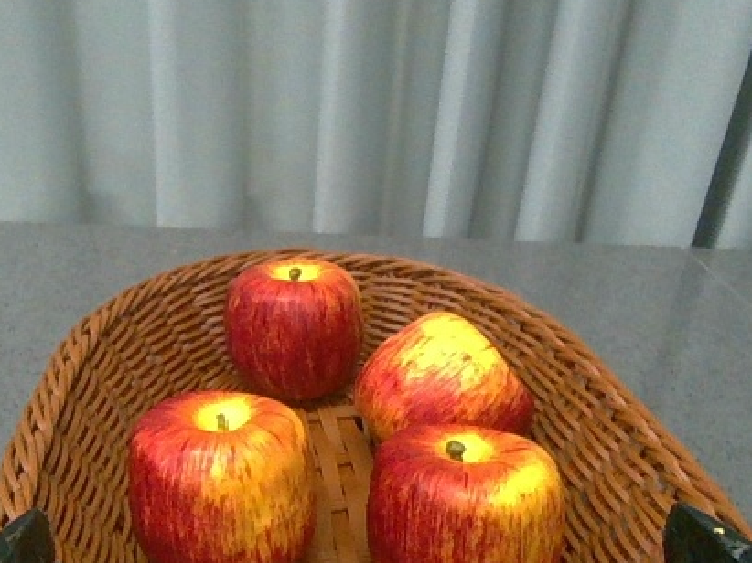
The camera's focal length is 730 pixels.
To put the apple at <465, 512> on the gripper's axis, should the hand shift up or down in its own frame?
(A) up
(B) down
B

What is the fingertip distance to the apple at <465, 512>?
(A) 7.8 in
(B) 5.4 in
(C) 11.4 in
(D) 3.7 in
B

